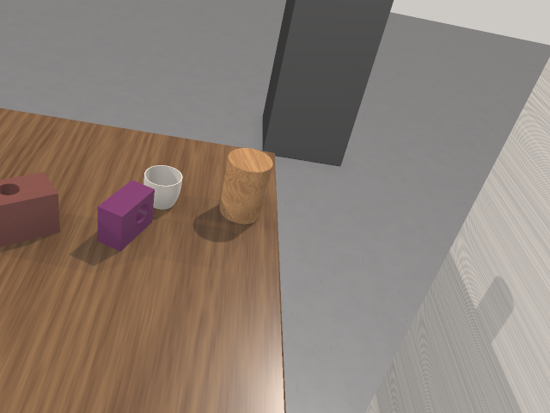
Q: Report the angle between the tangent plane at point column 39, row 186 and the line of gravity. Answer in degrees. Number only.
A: 90
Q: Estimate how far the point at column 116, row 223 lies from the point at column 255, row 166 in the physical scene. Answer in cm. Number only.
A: 17
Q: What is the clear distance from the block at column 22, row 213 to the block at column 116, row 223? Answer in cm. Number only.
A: 4
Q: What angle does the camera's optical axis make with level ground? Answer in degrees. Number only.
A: 35
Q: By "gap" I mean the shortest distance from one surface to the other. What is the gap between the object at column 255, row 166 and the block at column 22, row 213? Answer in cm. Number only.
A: 19
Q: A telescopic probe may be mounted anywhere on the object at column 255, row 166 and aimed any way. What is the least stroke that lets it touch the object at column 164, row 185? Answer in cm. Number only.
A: 5
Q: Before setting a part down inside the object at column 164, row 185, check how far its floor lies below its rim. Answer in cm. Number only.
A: 4
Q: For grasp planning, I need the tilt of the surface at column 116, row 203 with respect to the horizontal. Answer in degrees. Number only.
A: 0
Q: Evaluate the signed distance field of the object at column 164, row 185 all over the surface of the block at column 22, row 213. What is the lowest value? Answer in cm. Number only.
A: 11
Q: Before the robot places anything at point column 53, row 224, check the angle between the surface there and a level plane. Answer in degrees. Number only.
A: 90
